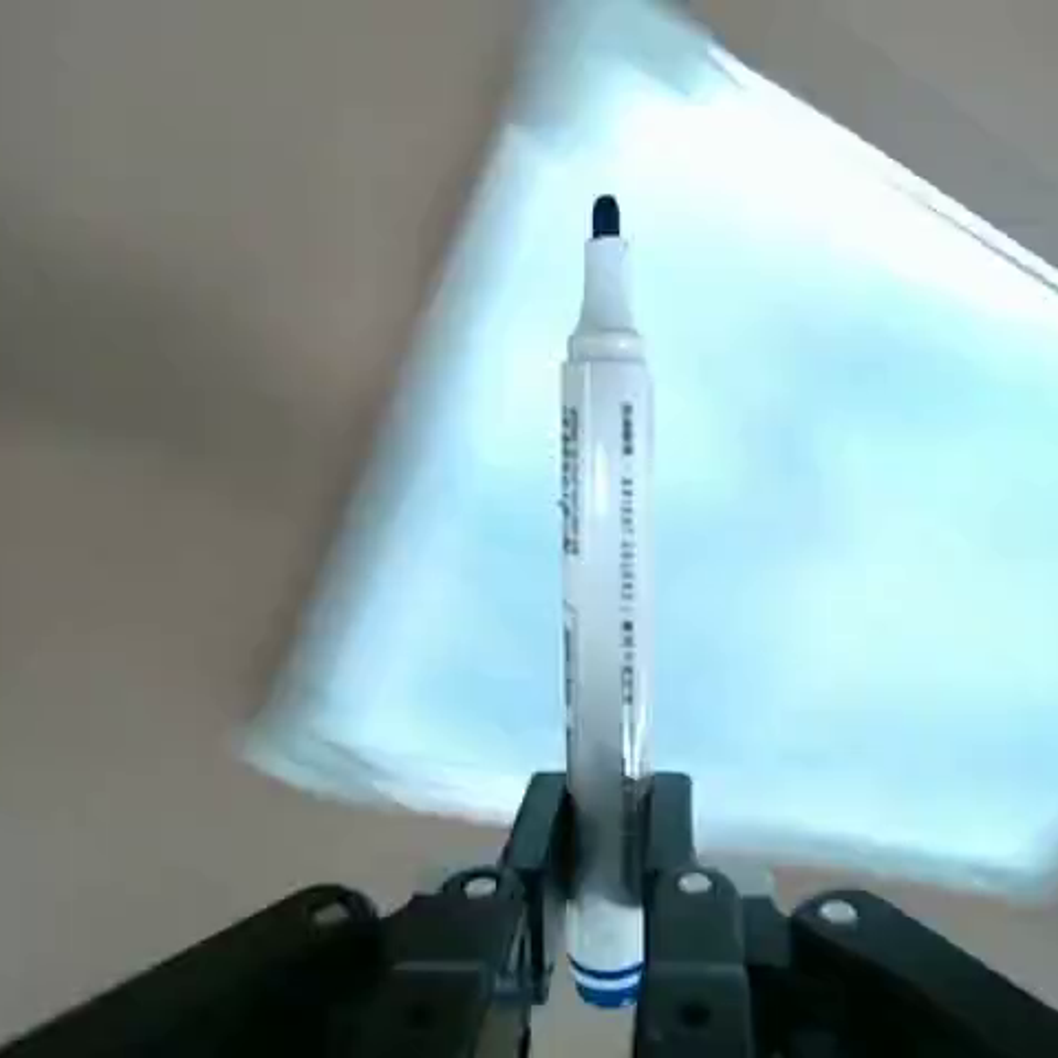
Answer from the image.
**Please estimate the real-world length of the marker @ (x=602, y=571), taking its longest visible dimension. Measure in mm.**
136 mm

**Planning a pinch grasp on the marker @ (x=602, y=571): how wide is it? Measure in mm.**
14 mm

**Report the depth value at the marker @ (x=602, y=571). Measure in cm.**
13.8 cm

